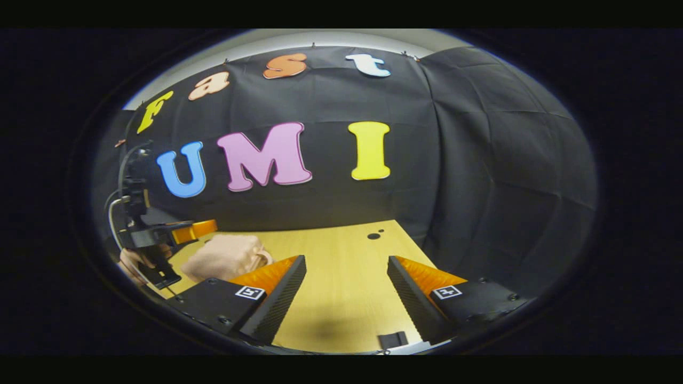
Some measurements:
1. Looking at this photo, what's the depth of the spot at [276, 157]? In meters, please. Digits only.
0.556
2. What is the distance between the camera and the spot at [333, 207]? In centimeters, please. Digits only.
71.3
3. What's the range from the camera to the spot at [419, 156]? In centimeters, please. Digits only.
63.4
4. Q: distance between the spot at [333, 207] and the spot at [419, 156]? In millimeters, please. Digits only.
471
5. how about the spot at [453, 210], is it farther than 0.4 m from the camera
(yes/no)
yes
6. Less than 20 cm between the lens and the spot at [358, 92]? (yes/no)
no
